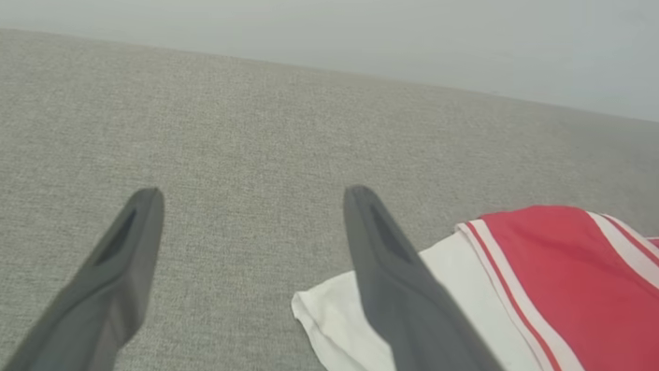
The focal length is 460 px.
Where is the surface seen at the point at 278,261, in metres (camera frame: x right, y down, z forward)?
(-0.029, 0.041, 0.251)

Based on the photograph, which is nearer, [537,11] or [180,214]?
[180,214]

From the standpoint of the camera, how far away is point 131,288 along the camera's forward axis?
2.96 inches

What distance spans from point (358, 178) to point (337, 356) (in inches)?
5.31

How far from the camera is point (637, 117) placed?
79.5 centimetres

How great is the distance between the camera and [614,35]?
0.69 meters

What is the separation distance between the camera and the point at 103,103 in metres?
0.32

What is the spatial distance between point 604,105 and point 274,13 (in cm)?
54.4

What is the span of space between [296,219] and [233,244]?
0.04 m

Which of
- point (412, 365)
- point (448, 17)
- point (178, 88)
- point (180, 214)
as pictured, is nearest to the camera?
point (412, 365)

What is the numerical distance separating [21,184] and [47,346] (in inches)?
9.12

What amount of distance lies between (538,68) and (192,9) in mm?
512

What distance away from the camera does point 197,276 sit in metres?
0.23

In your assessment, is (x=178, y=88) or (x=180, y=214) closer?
(x=180, y=214)

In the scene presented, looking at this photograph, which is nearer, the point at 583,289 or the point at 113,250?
the point at 113,250

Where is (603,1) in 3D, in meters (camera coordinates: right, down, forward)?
(0.372, -0.252, 0.654)

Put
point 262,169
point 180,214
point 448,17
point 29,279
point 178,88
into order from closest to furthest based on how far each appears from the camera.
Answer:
point 29,279
point 180,214
point 262,169
point 178,88
point 448,17

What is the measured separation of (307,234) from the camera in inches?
10.64

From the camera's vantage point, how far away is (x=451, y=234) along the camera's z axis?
30.2 centimetres

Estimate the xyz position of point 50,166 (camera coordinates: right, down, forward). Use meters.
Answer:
(-0.171, -0.011, 0.259)

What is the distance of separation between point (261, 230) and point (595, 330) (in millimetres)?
184

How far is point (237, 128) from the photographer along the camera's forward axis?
0.33 m

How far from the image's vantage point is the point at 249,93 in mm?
383
